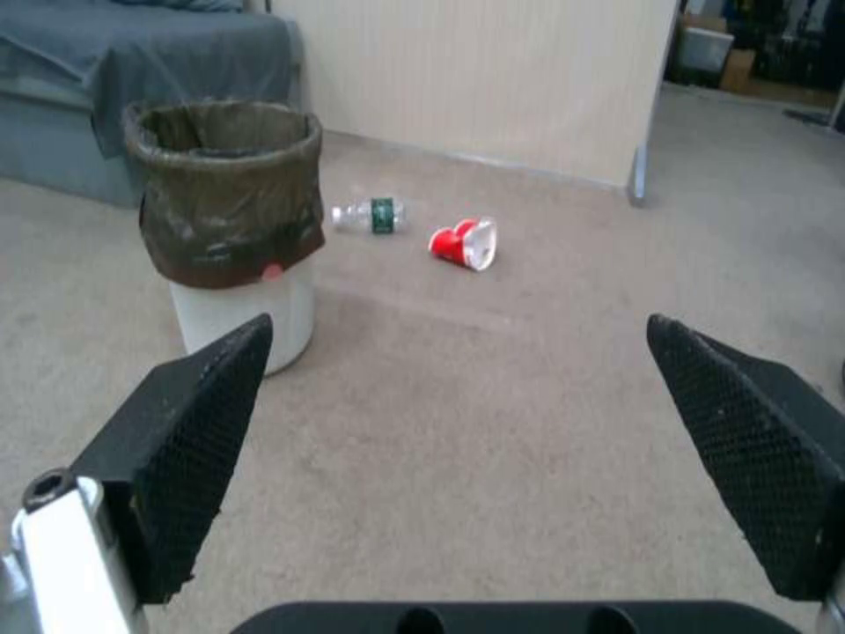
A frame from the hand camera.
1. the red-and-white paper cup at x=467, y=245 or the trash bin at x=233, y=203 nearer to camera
trash bin
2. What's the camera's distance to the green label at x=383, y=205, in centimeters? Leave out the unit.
103.6
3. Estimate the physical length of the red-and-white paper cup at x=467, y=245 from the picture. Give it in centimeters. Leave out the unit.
14.8
